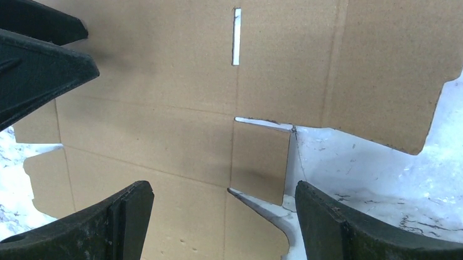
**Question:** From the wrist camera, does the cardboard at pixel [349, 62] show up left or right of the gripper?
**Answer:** right

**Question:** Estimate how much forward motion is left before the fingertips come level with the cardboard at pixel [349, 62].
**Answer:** around 1.5 in

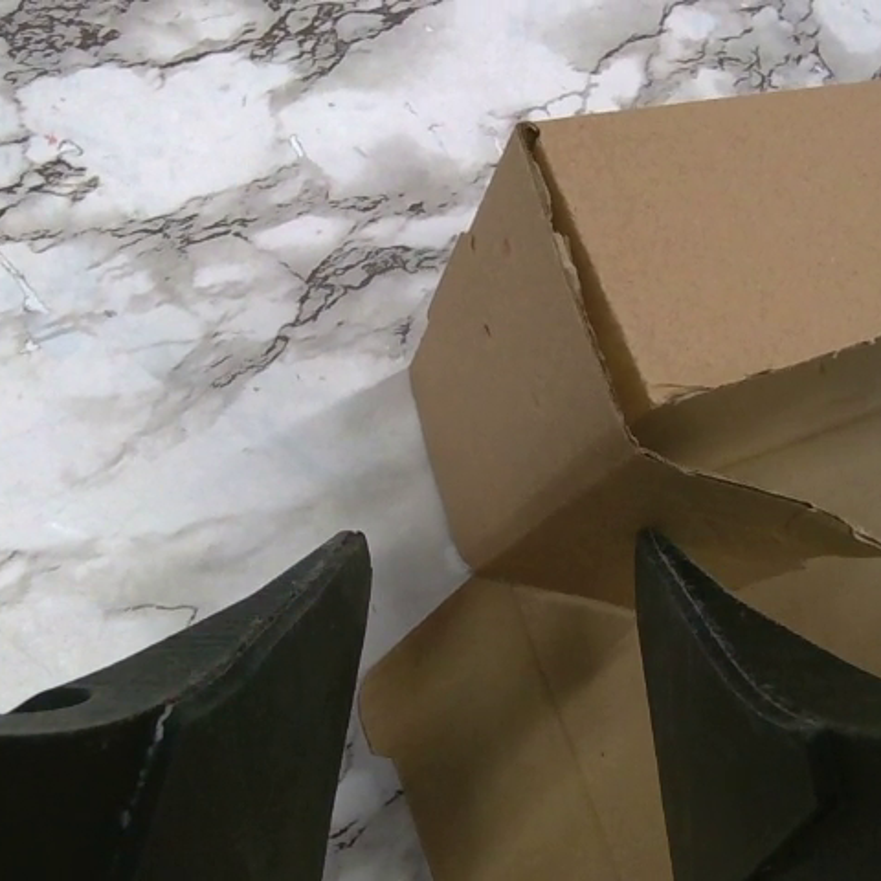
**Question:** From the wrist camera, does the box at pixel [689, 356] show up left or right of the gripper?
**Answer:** right

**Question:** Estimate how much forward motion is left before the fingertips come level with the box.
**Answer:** around 0.3 in

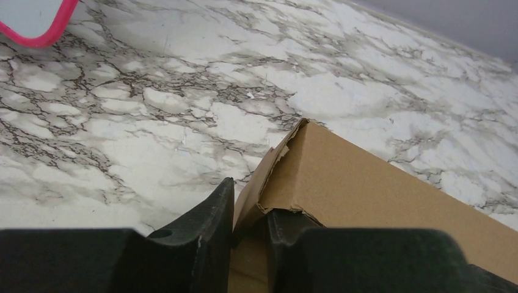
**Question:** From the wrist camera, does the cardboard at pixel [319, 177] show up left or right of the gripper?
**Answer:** right

